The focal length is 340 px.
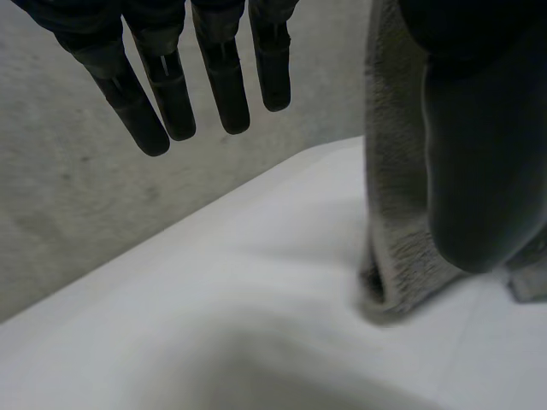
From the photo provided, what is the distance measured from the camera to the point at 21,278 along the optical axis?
0.482 metres

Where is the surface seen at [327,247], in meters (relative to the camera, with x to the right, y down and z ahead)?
(0.054, 0.040, 0.341)

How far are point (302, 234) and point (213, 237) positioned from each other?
0.155 meters

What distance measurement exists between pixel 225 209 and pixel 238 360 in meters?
0.389

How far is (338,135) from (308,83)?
18.1 cm

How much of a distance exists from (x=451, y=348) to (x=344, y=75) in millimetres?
987

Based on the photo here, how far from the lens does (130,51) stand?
1.955ft

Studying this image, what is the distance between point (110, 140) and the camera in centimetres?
57.1

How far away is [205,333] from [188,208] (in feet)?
1.361

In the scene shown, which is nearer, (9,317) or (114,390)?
(114,390)

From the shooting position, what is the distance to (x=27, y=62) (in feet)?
1.627

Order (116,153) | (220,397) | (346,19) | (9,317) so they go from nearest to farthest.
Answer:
(220,397)
(9,317)
(116,153)
(346,19)

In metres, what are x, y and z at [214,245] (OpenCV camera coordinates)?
(-0.082, 0.051, 0.456)

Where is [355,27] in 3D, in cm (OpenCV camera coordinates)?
(26.3, -58.7, 108.4)

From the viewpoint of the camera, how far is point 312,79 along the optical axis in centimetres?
93.2

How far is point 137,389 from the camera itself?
0.242 meters

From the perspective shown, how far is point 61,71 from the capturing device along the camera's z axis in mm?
523

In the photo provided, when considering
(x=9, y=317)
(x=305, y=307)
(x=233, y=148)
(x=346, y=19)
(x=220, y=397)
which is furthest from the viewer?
(x=346, y=19)

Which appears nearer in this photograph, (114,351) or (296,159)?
(114,351)

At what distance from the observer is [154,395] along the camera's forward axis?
23.1 cm

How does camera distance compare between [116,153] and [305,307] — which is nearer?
[305,307]

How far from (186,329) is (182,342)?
1.6 centimetres

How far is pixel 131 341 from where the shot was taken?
30.6 cm
